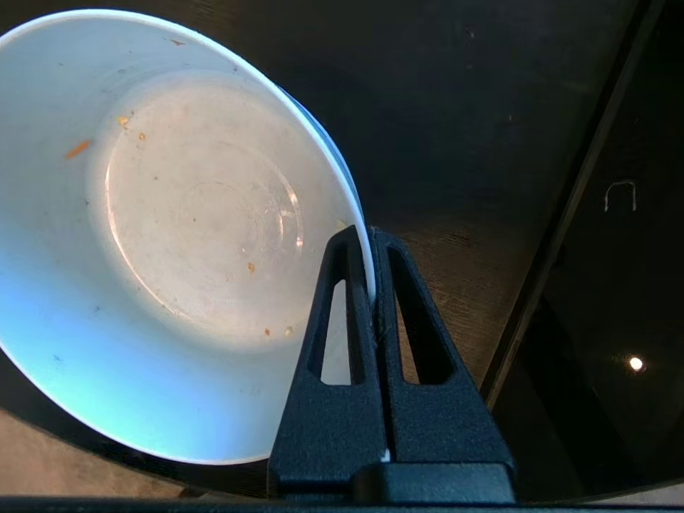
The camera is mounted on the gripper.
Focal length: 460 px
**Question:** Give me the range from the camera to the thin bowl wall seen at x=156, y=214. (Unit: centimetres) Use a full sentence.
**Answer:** From the lens, the thin bowl wall seen at x=156, y=214 is about 17.2cm away.

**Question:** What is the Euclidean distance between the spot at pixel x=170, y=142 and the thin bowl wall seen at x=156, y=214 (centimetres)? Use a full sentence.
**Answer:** Going straight from the spot at pixel x=170, y=142 to the thin bowl wall seen at x=156, y=214 covers 2.8cm.

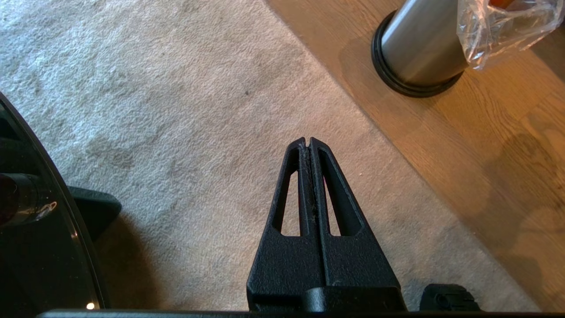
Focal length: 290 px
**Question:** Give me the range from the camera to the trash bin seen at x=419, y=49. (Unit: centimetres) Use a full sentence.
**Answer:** From the lens, the trash bin seen at x=419, y=49 is about 58.1cm away.

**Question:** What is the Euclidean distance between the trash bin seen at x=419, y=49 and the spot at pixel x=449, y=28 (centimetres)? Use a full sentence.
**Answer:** Going straight from the trash bin seen at x=419, y=49 to the spot at pixel x=449, y=28 covers 8.7cm.

